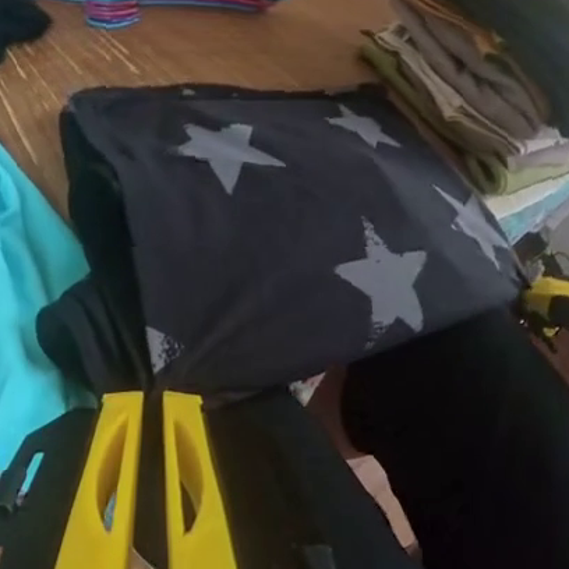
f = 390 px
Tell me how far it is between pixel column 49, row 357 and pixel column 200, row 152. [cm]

The vector from pixel column 49, row 357 to pixel column 200, row 152 has a length of 17.7 centimeters.

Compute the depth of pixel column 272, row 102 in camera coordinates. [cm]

The depth at pixel column 272, row 102 is 36.3 centimeters.

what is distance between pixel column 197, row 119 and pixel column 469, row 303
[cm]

The estimated distance from pixel column 469, row 303 to pixel column 197, row 119 is 24.0 centimeters.

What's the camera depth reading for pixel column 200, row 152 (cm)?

Along the camera's viewing axis, pixel column 200, row 152 is 27.0 centimeters out.

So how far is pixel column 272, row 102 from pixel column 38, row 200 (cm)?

The distance of pixel column 272, row 102 from pixel column 38, row 200 is about 22.8 centimeters.

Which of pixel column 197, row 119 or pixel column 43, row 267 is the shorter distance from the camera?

For pixel column 197, row 119 versus pixel column 43, row 267, closer to the camera is pixel column 43, row 267.

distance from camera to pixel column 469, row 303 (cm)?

The range from the camera to pixel column 469, row 303 is 28.3 centimeters.

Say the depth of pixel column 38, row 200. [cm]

The estimated depth of pixel column 38, row 200 from the camera is 23.3 centimeters.

